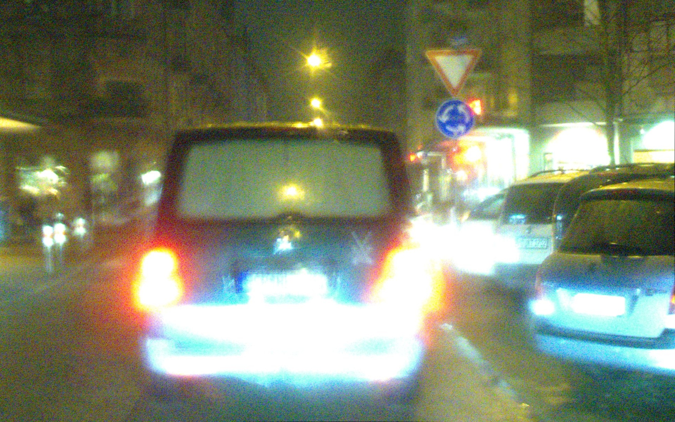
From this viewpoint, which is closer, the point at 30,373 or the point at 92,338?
the point at 30,373

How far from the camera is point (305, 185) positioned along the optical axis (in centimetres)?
755

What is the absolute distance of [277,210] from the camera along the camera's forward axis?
7.49 m

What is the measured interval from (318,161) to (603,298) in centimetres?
219

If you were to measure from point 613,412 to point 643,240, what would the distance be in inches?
46.6

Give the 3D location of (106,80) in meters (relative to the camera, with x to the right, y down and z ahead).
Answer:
(-9.92, -5.44, 52.23)

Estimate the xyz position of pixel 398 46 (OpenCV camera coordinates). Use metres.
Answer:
(0.97, -2.43, 18.38)

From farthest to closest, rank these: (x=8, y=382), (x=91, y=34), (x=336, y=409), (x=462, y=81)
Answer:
(x=91, y=34), (x=462, y=81), (x=8, y=382), (x=336, y=409)

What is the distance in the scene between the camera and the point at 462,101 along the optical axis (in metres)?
18.3

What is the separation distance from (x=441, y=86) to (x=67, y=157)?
3626 cm

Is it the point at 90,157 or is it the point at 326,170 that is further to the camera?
the point at 90,157

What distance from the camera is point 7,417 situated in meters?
8.04

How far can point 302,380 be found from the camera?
24.2 ft

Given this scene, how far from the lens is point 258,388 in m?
7.39

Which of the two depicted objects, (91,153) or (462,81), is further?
(91,153)

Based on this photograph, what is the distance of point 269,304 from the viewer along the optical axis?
7.46 meters

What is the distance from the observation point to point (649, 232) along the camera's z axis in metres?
8.00

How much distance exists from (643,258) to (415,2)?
1094 cm

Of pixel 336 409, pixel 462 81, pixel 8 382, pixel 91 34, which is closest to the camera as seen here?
pixel 336 409

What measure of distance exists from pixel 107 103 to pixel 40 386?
43519 mm

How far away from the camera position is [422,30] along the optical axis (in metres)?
18.3

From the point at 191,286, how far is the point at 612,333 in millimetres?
2825

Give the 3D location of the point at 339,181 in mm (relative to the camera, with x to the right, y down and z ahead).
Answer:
(27, -160, 7608)
